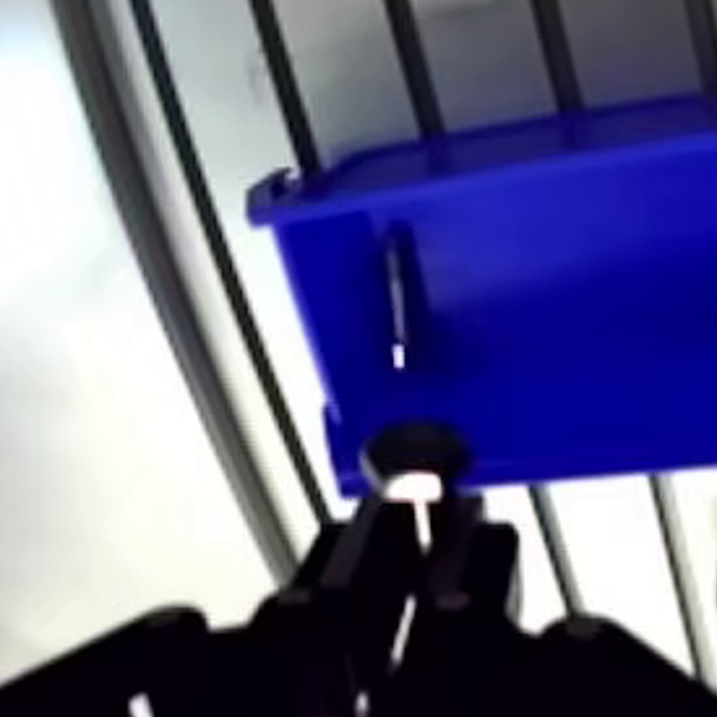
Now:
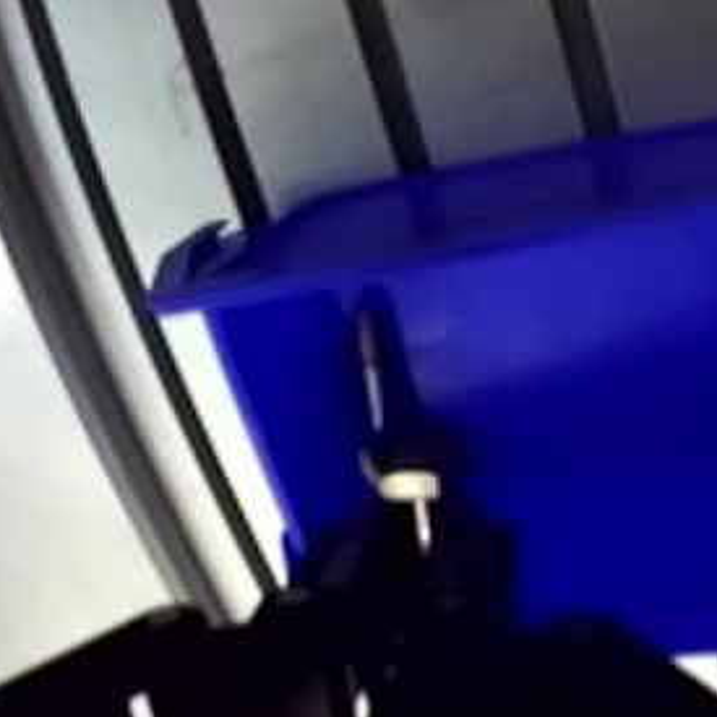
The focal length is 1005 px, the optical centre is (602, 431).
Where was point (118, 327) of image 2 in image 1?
[194, 253]
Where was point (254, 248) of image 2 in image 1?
[311, 188]
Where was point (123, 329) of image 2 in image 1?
[199, 255]
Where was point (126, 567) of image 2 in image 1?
[184, 444]
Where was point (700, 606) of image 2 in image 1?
[633, 442]
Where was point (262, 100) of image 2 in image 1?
[320, 80]
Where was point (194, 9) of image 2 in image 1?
[268, 10]
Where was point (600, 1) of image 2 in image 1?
[570, 14]
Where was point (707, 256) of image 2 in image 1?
[645, 199]
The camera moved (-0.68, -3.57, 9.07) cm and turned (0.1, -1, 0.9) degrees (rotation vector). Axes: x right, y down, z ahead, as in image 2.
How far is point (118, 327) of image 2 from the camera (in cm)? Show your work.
Match in image 1: (194, 253)
Lens distortion: too large to triangulate
Estimated depth ≈ 28.5 cm
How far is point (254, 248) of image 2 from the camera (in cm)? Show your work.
Match in image 1: (311, 188)
Lens distortion: too large to triangulate
Estimated depth ≈ 21.2 cm
